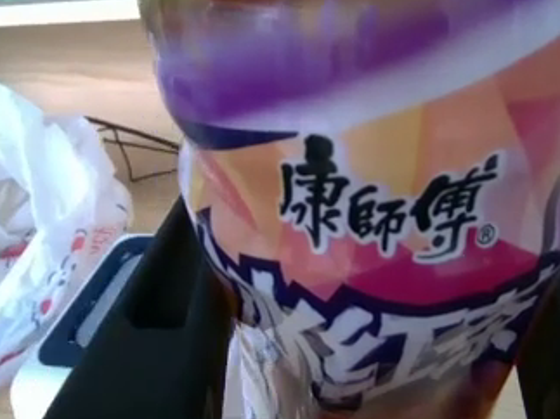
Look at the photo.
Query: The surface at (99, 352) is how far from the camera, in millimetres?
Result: 78 mm.
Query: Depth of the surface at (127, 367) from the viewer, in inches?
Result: 3.0 in.
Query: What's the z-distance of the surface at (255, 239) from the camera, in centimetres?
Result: 7.5 cm.
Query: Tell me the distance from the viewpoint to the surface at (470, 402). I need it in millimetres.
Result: 91 mm.
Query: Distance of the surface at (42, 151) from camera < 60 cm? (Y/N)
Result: Y.
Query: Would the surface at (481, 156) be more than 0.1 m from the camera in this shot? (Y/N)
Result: N.
